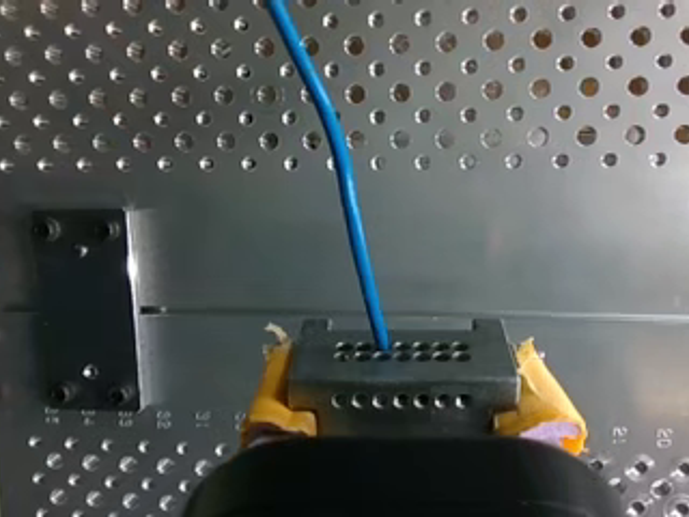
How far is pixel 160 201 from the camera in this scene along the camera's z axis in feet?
1.029

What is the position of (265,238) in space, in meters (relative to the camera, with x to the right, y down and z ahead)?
(-0.037, -0.010, 0.307)

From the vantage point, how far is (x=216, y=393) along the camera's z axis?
32.3 centimetres

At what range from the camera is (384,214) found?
0.295m

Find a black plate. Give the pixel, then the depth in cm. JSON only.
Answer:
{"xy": [87, 309], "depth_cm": 32.4}

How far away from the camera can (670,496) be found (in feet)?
0.948

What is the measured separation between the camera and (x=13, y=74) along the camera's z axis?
1.041 ft

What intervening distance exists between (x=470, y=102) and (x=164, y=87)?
0.139 metres

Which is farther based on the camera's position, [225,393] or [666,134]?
[225,393]

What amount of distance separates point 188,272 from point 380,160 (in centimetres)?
10.6

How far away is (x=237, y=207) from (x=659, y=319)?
0.198m

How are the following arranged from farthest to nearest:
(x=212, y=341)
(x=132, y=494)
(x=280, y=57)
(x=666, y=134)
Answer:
1. (x=132, y=494)
2. (x=212, y=341)
3. (x=280, y=57)
4. (x=666, y=134)

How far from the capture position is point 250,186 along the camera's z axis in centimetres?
30.5

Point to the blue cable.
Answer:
(347,184)

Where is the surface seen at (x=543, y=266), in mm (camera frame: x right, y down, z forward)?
(89, 3, 285)

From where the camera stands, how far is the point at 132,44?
30.5 centimetres

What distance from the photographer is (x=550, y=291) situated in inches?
11.27

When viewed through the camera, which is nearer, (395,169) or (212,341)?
(395,169)

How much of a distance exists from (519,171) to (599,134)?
0.036 m
